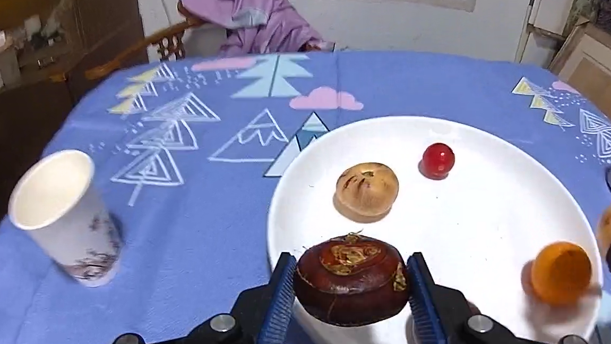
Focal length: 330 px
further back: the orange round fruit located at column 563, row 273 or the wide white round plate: the wide white round plate
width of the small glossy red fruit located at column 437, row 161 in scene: 1.1 in
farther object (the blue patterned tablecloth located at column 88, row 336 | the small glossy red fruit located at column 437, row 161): the small glossy red fruit
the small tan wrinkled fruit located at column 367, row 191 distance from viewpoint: 9.0 in
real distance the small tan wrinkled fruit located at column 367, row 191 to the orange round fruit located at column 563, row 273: 5.9 in
